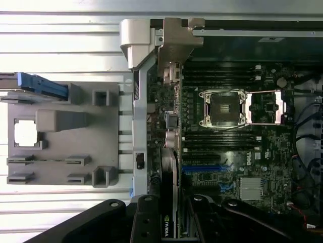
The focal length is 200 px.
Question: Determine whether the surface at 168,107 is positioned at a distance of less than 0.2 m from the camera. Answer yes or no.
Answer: no

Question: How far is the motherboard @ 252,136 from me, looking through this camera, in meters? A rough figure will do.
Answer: approximately 0.39 m

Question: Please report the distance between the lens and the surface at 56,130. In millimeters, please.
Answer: approximately 262 mm

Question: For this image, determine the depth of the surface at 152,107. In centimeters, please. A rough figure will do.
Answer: approximately 36 cm

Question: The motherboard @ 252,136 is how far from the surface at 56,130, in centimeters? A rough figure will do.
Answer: approximately 35 cm

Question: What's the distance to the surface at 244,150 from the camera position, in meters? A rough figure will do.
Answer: approximately 0.39 m

